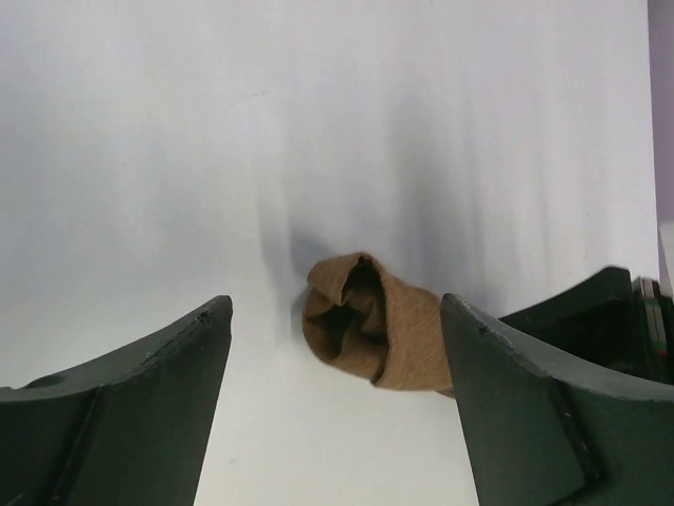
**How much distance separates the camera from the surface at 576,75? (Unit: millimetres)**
438mm

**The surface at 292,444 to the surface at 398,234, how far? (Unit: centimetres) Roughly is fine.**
14cm

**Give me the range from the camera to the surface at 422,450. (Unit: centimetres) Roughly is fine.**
29cm

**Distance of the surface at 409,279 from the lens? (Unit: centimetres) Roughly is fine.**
28cm

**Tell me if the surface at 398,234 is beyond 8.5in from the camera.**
yes

